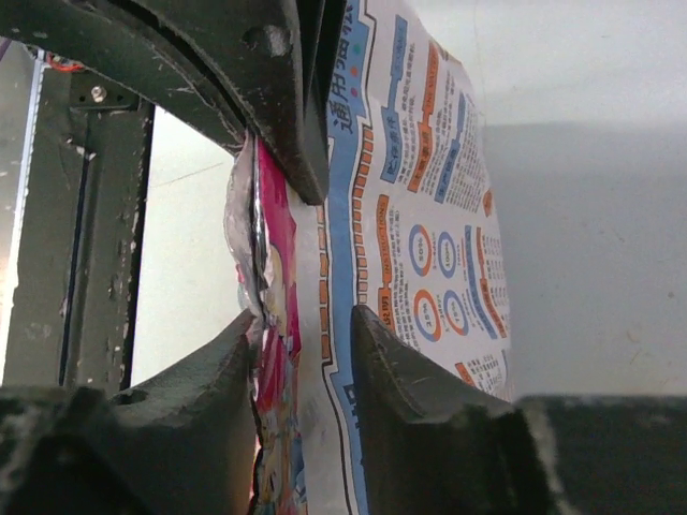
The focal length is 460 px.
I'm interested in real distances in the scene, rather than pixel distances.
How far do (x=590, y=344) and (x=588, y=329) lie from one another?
0.48 inches

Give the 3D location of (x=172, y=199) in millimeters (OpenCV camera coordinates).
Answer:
(-162, -55, 424)

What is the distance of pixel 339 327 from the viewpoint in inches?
6.26

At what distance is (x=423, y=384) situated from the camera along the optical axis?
84 mm

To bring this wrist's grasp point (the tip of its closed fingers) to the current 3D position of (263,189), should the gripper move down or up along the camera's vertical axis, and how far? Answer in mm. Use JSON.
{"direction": "up", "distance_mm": 35}

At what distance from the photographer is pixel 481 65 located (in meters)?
0.424

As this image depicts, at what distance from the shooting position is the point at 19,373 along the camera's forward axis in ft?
1.331

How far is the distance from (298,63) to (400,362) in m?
0.062

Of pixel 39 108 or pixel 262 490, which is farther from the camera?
pixel 39 108

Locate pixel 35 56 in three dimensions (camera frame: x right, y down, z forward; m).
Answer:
(-0.316, -0.207, 0.448)

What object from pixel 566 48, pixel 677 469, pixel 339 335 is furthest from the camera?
pixel 566 48

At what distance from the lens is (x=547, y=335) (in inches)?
15.40

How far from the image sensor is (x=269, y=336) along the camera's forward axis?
0.115m

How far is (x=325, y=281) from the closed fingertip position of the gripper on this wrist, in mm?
13

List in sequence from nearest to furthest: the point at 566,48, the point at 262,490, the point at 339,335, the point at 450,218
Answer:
the point at 262,490 < the point at 339,335 < the point at 450,218 < the point at 566,48

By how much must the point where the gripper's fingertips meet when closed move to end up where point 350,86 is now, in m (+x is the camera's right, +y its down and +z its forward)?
(0.014, -0.080, 0.020)

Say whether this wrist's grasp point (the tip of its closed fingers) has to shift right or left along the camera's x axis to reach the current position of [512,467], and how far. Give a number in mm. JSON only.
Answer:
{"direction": "right", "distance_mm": 25}

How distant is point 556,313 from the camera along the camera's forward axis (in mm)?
393

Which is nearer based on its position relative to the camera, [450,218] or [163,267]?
[450,218]

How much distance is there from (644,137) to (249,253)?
1.368 ft

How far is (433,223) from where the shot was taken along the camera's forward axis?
22.7 cm

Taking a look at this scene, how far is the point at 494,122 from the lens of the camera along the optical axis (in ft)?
1.367

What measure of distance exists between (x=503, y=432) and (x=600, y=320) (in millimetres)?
407

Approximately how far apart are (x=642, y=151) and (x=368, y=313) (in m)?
0.382

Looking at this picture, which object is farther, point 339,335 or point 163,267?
point 163,267

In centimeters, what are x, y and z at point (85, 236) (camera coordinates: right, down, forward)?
(-24.6, -2.0, 42.1)

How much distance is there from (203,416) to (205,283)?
365 millimetres
